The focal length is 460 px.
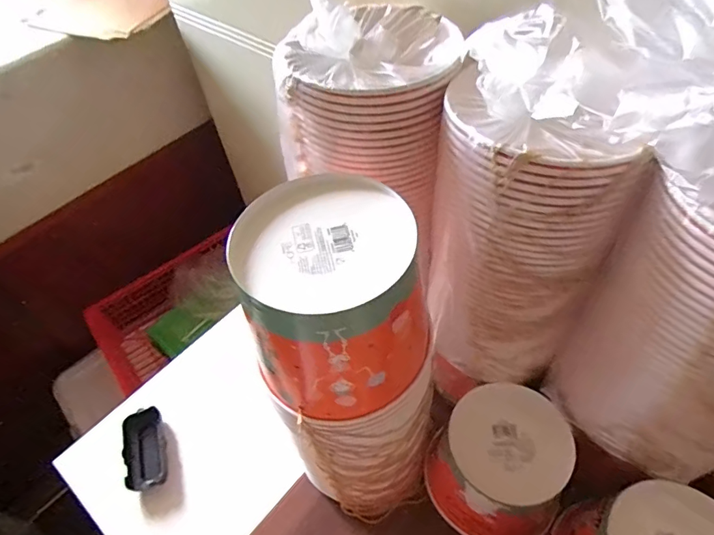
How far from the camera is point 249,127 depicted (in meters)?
1.284

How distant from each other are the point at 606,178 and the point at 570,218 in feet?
0.124

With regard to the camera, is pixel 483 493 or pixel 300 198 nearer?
pixel 300 198

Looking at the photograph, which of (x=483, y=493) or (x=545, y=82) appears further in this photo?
(x=483, y=493)

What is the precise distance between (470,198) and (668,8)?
17.6 centimetres

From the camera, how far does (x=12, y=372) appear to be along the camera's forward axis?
110.4cm

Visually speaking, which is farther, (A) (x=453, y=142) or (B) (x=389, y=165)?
(B) (x=389, y=165)

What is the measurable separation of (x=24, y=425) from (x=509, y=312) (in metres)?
1.293

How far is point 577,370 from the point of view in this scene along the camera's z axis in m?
0.464

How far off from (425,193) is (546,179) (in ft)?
0.538

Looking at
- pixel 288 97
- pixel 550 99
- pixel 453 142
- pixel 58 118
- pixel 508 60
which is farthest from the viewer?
pixel 58 118

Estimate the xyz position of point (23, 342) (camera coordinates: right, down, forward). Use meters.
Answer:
(-0.783, 0.177, 1.094)

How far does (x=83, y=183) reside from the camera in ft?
3.567

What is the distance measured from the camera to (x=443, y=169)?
397 millimetres

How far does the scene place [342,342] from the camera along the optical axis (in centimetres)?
30.4

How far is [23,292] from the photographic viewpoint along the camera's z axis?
1066 mm

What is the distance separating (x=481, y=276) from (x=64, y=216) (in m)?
0.966

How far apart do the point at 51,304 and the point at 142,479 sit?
2.374 feet

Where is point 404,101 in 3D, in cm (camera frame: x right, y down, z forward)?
(4.0, -14.1, 39.4)

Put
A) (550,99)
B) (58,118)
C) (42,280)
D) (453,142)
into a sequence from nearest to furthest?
(550,99) < (453,142) < (58,118) < (42,280)

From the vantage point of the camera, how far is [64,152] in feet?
3.324

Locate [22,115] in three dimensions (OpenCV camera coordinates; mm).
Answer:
(-622, -283, 877)

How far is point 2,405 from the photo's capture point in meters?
1.124
